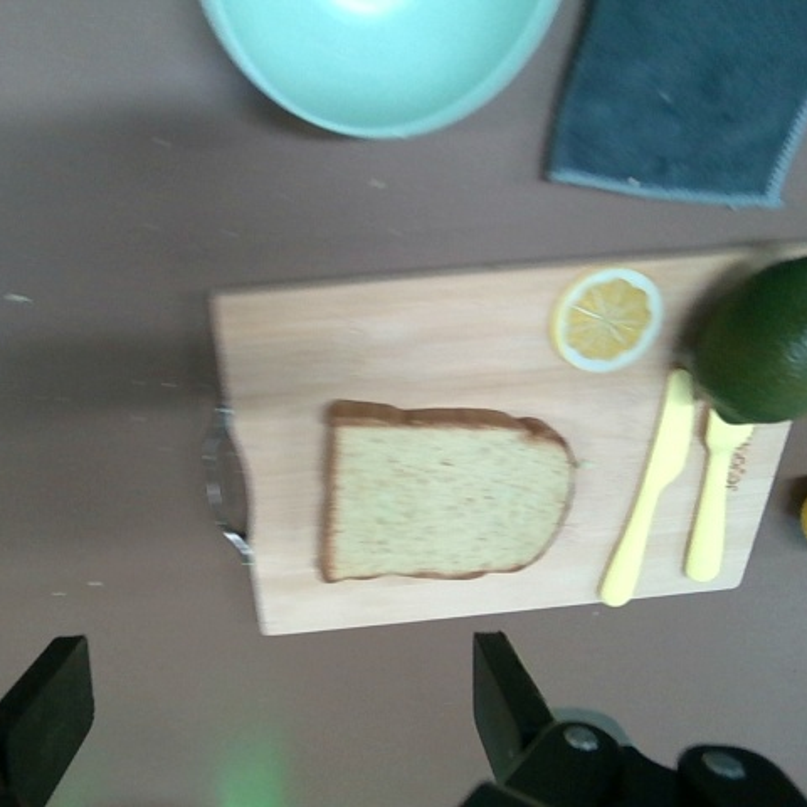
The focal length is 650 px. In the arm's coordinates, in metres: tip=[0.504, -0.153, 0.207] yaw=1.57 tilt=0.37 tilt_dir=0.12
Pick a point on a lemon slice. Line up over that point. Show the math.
Lemon slice: pixel (607, 318)
Where the gripper would land: (282, 341)
Offset right in the image ≈ 0.173 m
Offset up in the image ≈ 0.010 m
Image right, in the arm's axes = (cos(yaw), sin(yaw)) = (cos(1.57), sin(1.57)) = (0.001, 1.000)
Image up, in the arm's axes = (-sin(yaw), cos(yaw)) = (-1.000, 0.001)
Move = offset right · image right + offset up · image up = 0.173 · (0.001, 1.000) + 0.010 · (-1.000, 0.001) = (-0.010, 0.173) m
New position = tip + move = (0.504, -0.153) + (-0.010, 0.173) = (0.494, 0.020) m
Length of the move = √((-0.010)² + 0.173²) = 0.173 m
Lined up before the move (within 0.02 m)? 0.173 ≥ 0.02, so no
